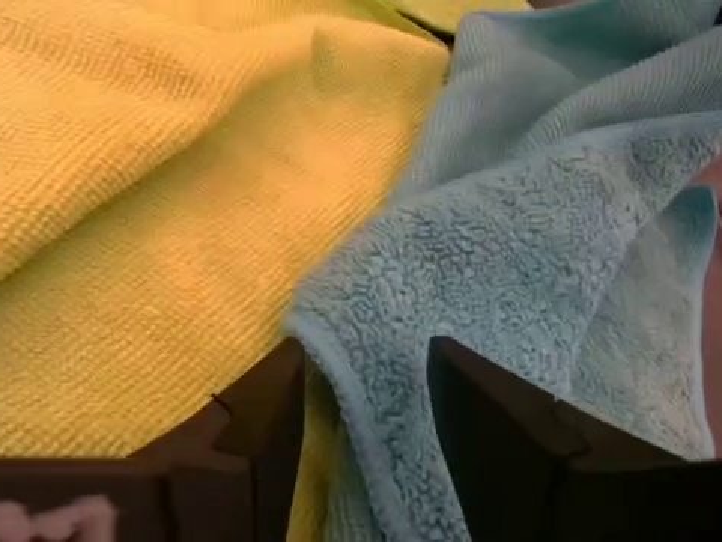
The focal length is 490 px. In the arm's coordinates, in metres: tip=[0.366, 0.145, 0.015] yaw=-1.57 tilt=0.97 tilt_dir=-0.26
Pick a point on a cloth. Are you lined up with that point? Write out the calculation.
Cloth: pixel (531, 253)
Going straight down, the gripper lands at: (363, 354)
Error right in the picture ≈ 0.047 m
Error up in the picture ≈ 0.031 m
Picture right, in the arm's axes = (cos(yaw), sin(yaw)) = (cos(-1.57), sin(-1.57)) = (0.001, -1.000)
Picture up, in the arm's axes = (-sin(yaw), cos(yaw)) = (1.000, 0.001)
Move = error right × picture right + error up × picture up = 0.047 × (0.001, -1.000) + 0.031 × (1.000, 0.001) = (0.031, -0.047) m
New position = tip + move = (0.366, 0.145) + (0.031, -0.047) = (0.397, 0.098) m
Distance to move = √(0.031² + (-0.047)²) = 0.056 m
Lined up (within 0.02 m)? 0.056 ≥ 0.02, so no
